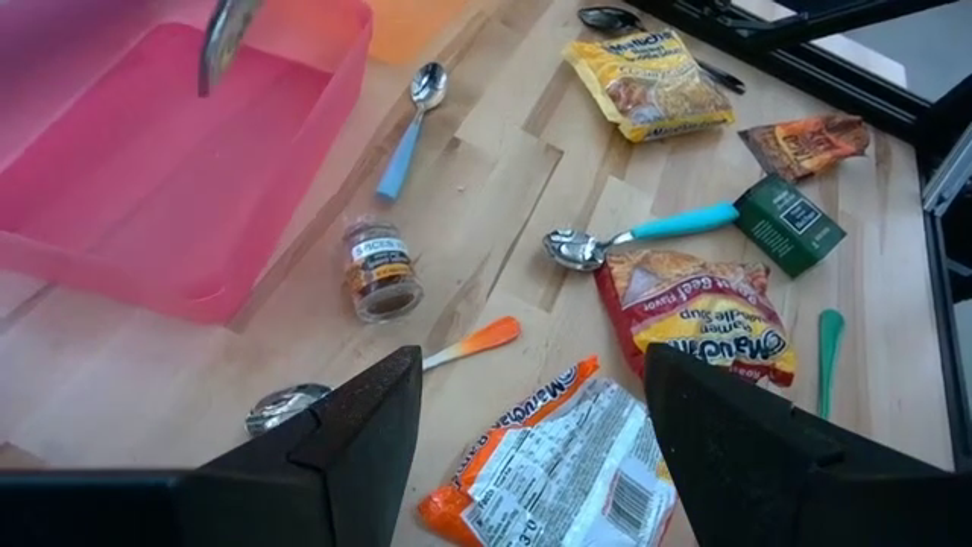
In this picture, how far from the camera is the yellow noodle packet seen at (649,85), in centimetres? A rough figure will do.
45 cm

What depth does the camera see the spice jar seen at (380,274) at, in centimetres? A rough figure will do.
29 cm

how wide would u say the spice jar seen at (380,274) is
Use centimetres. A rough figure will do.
4 cm

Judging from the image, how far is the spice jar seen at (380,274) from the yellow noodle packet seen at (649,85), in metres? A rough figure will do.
0.32 m

